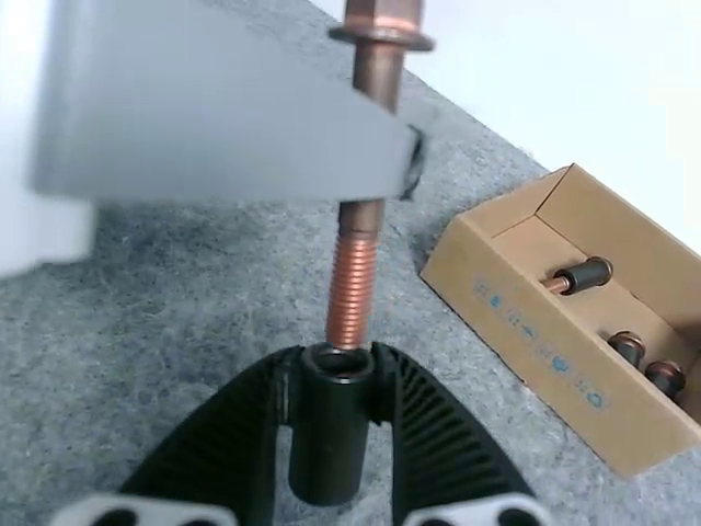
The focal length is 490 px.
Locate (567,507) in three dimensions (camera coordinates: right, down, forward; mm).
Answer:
(92, 110, 224)

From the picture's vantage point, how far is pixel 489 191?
0.399m

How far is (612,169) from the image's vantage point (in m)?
0.425

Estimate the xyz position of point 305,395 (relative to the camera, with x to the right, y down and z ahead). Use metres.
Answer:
(-0.013, 0.030, 0.114)

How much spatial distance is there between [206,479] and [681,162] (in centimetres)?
43.0

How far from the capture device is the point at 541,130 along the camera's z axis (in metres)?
0.452

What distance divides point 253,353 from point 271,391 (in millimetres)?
127

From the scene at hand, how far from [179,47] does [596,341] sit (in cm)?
22.9

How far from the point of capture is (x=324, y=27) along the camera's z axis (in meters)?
0.525

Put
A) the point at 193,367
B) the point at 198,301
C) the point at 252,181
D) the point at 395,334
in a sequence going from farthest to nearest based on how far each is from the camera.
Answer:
the point at 395,334 → the point at 198,301 → the point at 193,367 → the point at 252,181

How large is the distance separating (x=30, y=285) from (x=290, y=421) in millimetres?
165

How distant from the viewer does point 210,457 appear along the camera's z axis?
3.34 inches

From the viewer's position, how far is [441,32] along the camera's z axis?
1.571 feet

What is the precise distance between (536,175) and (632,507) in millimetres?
286

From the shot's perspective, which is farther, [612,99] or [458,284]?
[612,99]

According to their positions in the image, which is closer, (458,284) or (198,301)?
(198,301)

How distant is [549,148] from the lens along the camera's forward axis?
453mm

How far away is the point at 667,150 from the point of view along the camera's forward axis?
39.3 centimetres

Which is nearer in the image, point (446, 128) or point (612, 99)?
point (612, 99)

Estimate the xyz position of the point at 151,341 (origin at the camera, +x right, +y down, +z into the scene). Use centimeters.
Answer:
(-9.2, 3.4, 21.7)

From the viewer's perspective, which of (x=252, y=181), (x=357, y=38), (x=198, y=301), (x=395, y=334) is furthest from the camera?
(x=395, y=334)

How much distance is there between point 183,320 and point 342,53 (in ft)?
1.184

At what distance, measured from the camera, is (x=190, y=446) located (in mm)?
87
